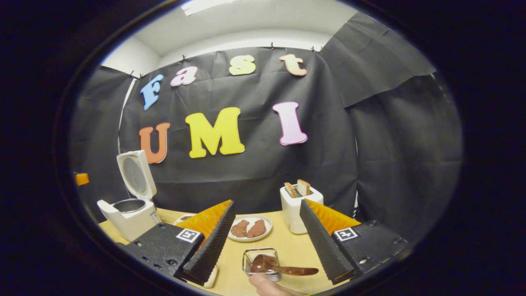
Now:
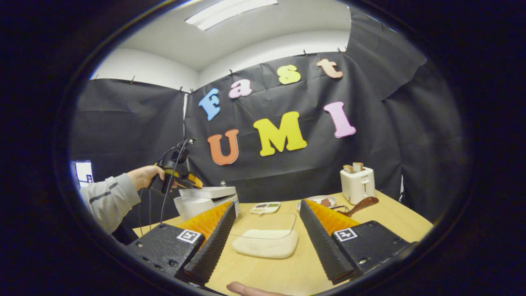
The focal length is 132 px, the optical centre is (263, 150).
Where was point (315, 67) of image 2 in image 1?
[276, 61]
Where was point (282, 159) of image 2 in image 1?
[214, 164]
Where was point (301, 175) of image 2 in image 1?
[233, 186]
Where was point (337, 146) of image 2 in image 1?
[281, 155]
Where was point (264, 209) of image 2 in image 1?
hidden
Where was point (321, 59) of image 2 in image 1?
[287, 54]
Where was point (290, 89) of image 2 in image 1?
[238, 81]
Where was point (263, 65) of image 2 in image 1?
[219, 52]
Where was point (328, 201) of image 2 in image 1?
[263, 223]
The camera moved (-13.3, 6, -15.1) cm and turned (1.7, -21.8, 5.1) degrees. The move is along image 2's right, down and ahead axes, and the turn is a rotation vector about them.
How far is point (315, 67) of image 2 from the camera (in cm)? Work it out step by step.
Same point in image 1: (276, 61)
Lens distortion: too large to triangulate
Estimated depth ~ 90.5 cm
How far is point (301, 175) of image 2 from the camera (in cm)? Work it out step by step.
Same point in image 1: (233, 186)
Lens distortion: too large to triangulate
Estimated depth ~ 88.8 cm
